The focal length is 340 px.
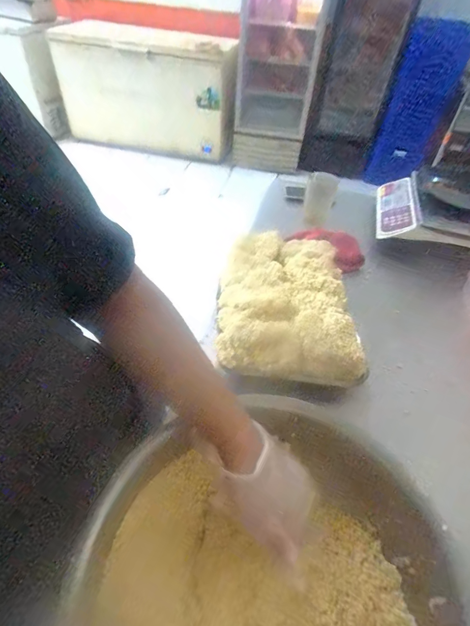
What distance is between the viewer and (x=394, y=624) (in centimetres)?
36.2

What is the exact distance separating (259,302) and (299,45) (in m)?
2.140

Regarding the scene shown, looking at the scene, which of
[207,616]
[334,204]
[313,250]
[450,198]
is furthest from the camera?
[334,204]

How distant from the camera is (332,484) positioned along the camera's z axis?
440 mm

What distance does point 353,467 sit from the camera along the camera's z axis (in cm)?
42.9

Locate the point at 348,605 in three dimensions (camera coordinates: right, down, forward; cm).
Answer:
(12.4, 32.1, 37.3)

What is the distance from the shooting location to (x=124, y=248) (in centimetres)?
35.9

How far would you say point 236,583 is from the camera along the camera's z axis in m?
0.386

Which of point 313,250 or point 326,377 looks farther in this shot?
point 313,250

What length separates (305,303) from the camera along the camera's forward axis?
64.6 cm

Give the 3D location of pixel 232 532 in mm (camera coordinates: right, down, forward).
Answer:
(-3, 267, 413)

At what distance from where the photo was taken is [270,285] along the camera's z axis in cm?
67.0

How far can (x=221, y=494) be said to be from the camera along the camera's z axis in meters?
0.426

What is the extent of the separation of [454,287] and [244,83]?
2.211 metres

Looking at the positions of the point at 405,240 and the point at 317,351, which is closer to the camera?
the point at 317,351

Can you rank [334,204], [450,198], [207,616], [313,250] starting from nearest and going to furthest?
[207,616] < [313,250] < [450,198] < [334,204]

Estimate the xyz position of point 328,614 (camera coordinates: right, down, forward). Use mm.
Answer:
(102, 327, 368)

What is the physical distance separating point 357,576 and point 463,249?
806mm

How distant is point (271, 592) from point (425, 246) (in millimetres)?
858

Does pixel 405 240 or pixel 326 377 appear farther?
pixel 405 240

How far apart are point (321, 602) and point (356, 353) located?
0.343 m

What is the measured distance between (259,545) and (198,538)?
0.239 feet

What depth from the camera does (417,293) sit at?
35.72 inches
